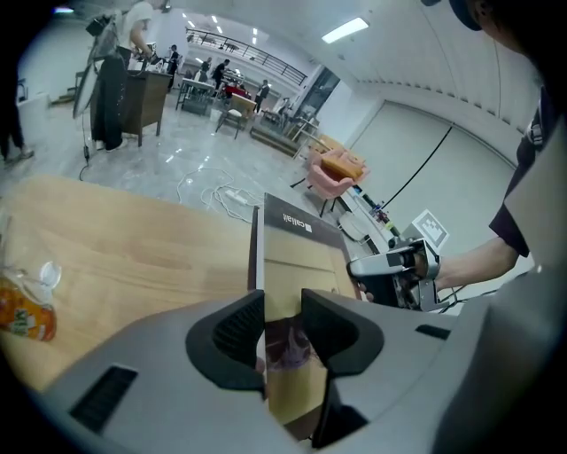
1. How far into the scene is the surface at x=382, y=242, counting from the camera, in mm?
1991 mm.
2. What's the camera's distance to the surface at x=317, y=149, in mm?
2890 mm.
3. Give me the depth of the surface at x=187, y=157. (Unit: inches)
45.2 in.
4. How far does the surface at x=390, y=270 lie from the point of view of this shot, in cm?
14.6 cm.
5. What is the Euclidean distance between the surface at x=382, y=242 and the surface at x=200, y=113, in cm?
492.1 cm.
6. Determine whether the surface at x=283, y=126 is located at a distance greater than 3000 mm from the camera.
Yes.
